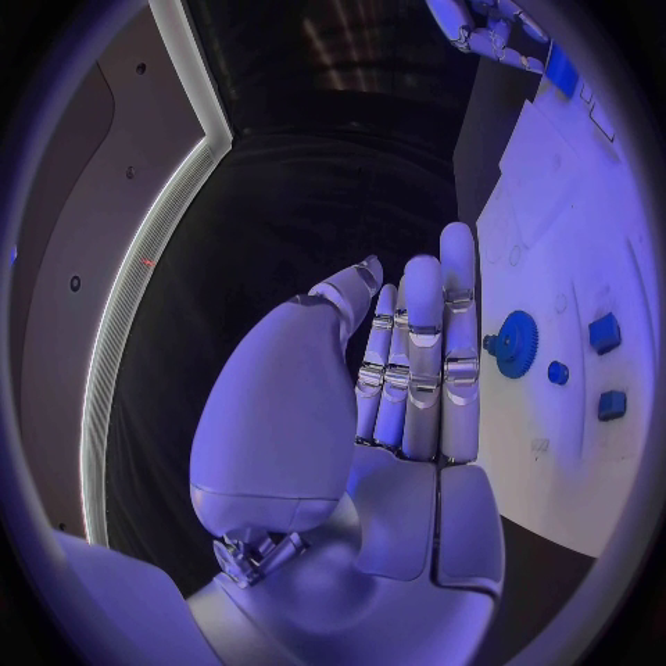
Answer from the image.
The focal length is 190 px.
Check if point [208, 292] is closer to camera than point [268, 135].
Yes.
Not the pixel distance, the real one: how far is point [340, 179] from point [201, 317], in cm?
80cm.
In this image, is point [201, 317] over 40cm away from the camera?
Yes.
Tell me the distance from the viewpoint to point [182, 267]. (in cm)
76cm.
Depth of point [426, 244] from the viewer, in cm?
66cm.
What is the depth value of point [340, 179], in cm?
77cm.
